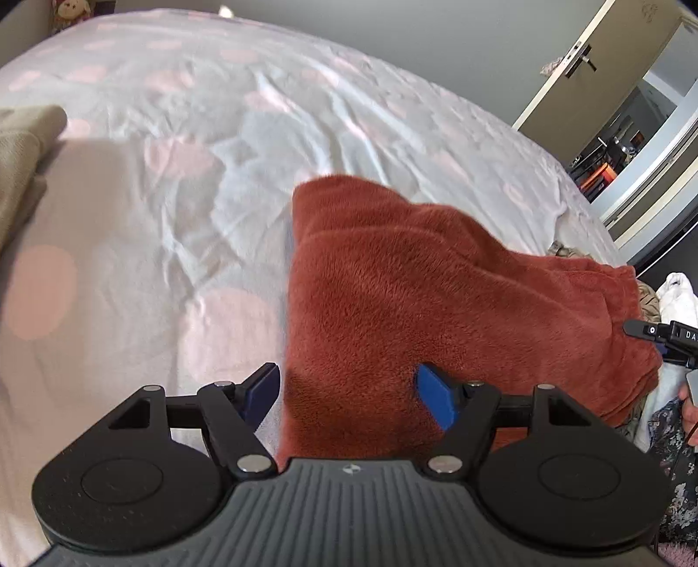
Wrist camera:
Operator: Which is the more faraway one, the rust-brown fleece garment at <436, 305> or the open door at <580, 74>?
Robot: the open door
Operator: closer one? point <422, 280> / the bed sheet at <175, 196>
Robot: point <422, 280>
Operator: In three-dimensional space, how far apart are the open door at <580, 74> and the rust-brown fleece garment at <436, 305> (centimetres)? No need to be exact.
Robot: 193 centimetres
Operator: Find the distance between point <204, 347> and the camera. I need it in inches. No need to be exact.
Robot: 7 inches
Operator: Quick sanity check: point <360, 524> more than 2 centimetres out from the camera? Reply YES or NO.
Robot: YES
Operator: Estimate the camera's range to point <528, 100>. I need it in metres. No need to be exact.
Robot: 1.37 metres
